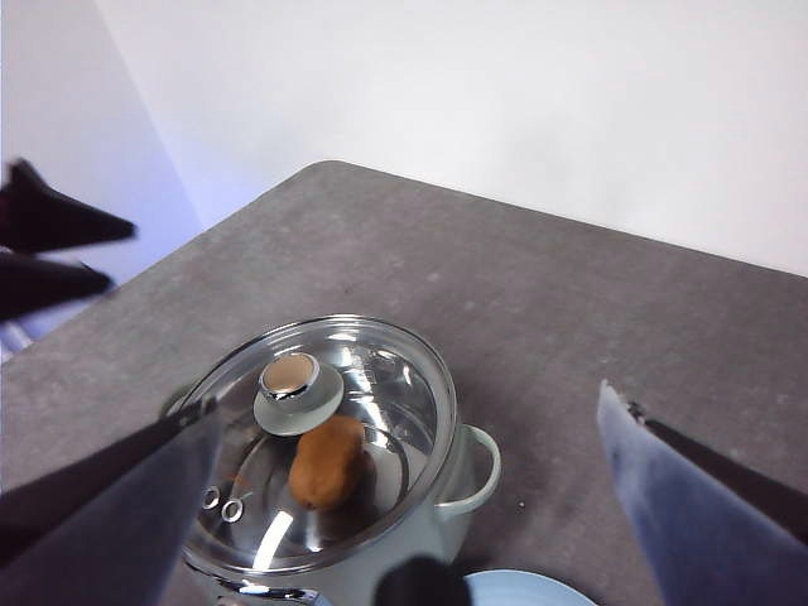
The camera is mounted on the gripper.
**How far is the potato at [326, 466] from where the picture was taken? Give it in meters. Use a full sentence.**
The distance between the lens and the potato at [326, 466] is 0.465 m.

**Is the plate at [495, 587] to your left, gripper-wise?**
No.

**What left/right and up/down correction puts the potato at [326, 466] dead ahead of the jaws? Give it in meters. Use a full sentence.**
The lateral and vertical move bringing the gripper in line with the potato at [326, 466] is 0.071 m to the left and 0.222 m down.

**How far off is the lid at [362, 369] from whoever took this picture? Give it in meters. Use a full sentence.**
The lid at [362, 369] has a depth from the camera of 0.540 m.

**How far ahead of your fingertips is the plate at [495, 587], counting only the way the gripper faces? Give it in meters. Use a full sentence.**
Looking down the gripper's axis, the fingertips are behind the plate at [495, 587] by 0.223 m.

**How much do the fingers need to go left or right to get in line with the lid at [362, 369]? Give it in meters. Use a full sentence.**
Lining my fingers up with the lid at [362, 369] takes a sideways move of 0.048 m to the left.

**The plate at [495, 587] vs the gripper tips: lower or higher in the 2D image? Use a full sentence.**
The plate at [495, 587] is lower in the 2D image.

